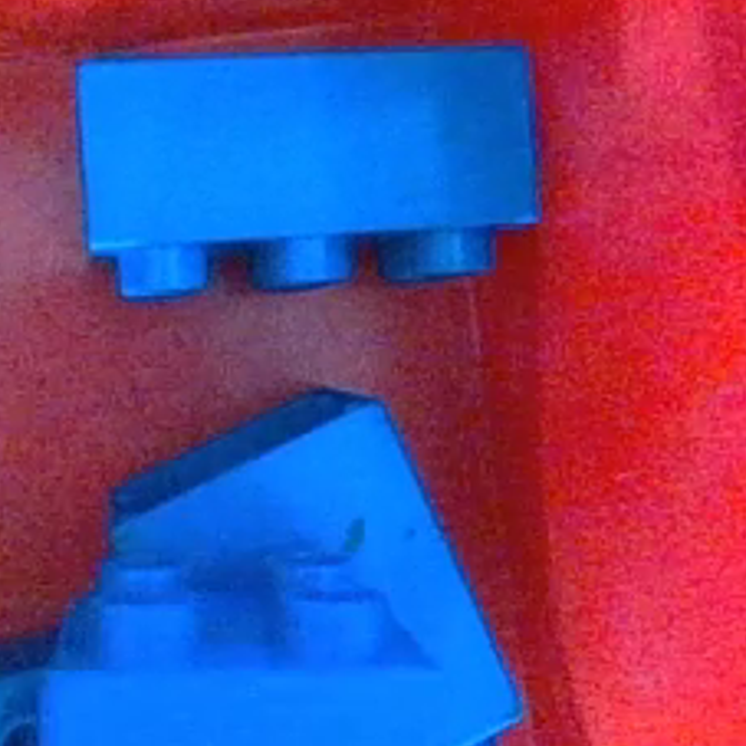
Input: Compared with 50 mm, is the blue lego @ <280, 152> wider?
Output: no
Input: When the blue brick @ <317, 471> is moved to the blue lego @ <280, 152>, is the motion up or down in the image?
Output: up
